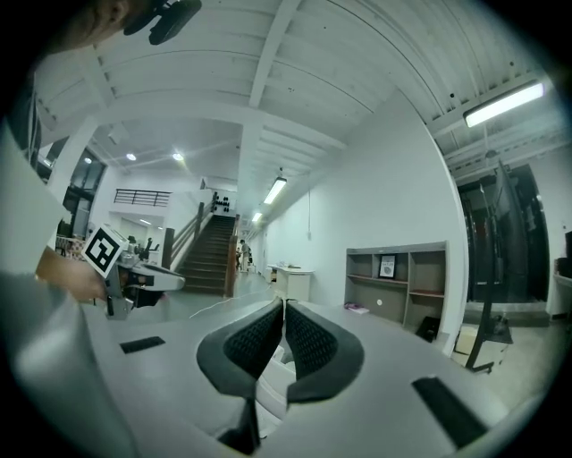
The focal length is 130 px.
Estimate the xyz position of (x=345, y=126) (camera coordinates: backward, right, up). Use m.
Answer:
(-1.453, 0.800, 1.418)

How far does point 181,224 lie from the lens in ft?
9.733

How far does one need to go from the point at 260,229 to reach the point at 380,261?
14.763 ft

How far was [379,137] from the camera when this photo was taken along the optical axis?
3.524 ft

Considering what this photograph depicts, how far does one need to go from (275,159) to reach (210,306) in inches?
111.75

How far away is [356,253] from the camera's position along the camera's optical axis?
1259mm

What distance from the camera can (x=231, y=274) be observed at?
2.762 metres

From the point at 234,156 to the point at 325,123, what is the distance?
2.031 m

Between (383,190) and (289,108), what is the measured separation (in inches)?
56.31

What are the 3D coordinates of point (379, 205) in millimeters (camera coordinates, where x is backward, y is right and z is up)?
(-1112, 884, 251)

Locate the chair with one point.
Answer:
(273, 374)

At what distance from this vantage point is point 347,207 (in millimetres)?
1533

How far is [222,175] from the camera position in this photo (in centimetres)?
335.6

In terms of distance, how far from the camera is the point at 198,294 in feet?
7.809

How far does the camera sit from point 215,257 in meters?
3.423

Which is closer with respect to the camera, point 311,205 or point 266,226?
point 311,205

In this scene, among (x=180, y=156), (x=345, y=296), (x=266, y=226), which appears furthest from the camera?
(x=266, y=226)

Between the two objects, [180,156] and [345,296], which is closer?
[345,296]
